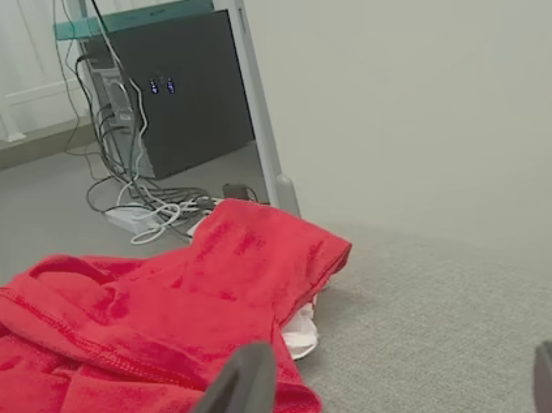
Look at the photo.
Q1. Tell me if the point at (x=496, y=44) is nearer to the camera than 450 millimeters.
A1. no

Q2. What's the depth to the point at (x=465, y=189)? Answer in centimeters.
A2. 81.2 centimeters

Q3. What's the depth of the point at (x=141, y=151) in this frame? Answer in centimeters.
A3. 197.8 centimeters

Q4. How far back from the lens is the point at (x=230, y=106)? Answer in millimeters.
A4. 2180 millimeters

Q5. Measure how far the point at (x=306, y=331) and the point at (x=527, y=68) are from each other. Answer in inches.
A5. 19.6 inches

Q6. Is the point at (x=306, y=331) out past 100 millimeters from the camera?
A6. yes

